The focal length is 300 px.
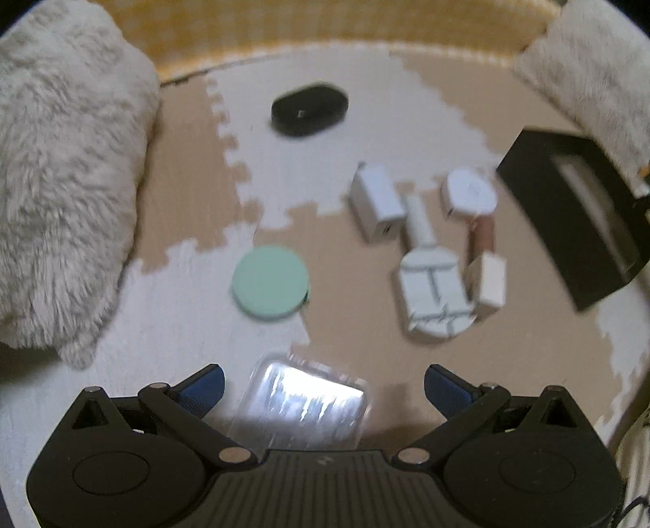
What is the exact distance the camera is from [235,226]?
220 millimetres

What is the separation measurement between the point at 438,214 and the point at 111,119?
275 millimetres

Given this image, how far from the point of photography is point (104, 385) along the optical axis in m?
0.17

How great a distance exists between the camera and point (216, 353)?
0.606ft

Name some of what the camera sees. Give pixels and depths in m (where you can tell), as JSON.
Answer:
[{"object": "floor mat", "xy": [406, 122], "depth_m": 0.289}, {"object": "oval case", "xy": [309, 107], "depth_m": 0.242}, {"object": "clear case", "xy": [302, 400]}, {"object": "round lid", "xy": [270, 283], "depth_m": 0.193}, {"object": "box", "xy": [568, 211], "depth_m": 0.200}]

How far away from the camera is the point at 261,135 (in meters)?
0.26

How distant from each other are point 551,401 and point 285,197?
0.22 meters

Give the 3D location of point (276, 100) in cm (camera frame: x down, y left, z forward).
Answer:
(-18.6, 4.5, 24.4)

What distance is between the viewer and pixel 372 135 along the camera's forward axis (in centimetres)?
27.4

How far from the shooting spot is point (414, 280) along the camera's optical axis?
7.80 inches

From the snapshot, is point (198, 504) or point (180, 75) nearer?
point (198, 504)

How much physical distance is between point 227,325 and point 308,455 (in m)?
0.14

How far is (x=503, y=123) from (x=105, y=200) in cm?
46.8

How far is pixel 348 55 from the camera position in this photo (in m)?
0.35

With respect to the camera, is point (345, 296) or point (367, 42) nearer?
point (345, 296)

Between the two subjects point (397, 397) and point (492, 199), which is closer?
point (397, 397)

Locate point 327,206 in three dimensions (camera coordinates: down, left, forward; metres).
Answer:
(-0.070, -0.003, 0.234)

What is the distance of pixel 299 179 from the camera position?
0.24 m
